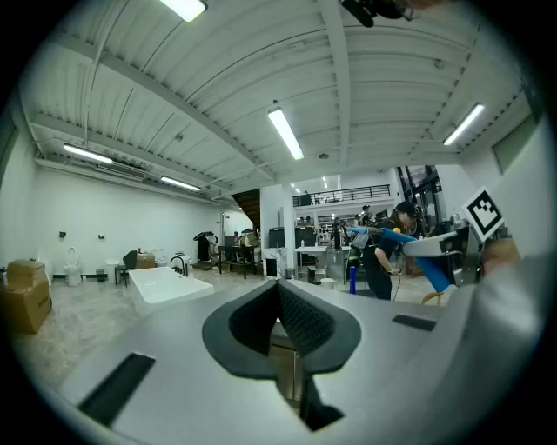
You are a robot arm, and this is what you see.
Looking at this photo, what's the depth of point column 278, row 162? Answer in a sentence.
The distance between the lens and point column 278, row 162 is 10.2 feet.
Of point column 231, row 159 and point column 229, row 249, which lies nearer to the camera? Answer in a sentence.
Comparing point column 231, row 159 with point column 229, row 249, the nearer to the camera is point column 231, row 159.
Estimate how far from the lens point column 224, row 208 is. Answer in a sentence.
The camera is separated from point column 224, row 208 by 18.3 feet.
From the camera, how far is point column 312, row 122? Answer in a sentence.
Relative to the camera, point column 312, row 122 sits at a depth of 6.0 feet.
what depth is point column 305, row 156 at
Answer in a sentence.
The z-distance from the camera to point column 305, row 156 is 9.1 feet.
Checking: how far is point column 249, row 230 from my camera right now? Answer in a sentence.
The camera sees point column 249, row 230 at a depth of 16.7 feet.
